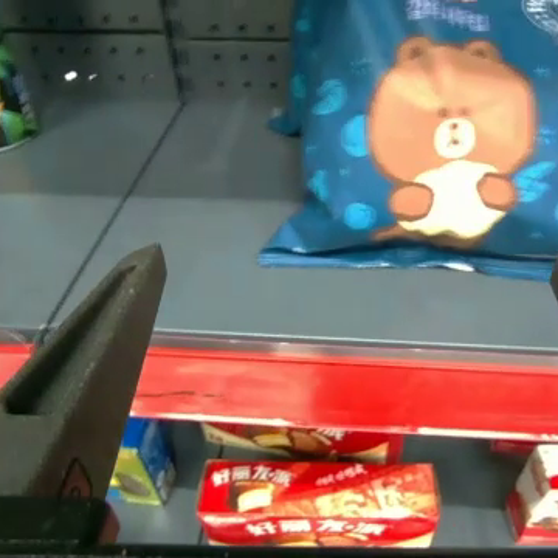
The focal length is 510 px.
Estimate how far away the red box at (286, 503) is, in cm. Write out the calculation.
True size ~ 24.3 cm
Edges: (199, 502), (439, 506)
Size in pixels = sqrt((439 - 199)**2 + (506 - 502)**2) = 240 px
Distance from the camera = focal length * true size / size in pixels = 510 * 24.3 / 240 = 51.6 cm
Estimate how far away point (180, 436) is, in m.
0.659
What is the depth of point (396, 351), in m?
0.264
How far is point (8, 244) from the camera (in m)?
0.332
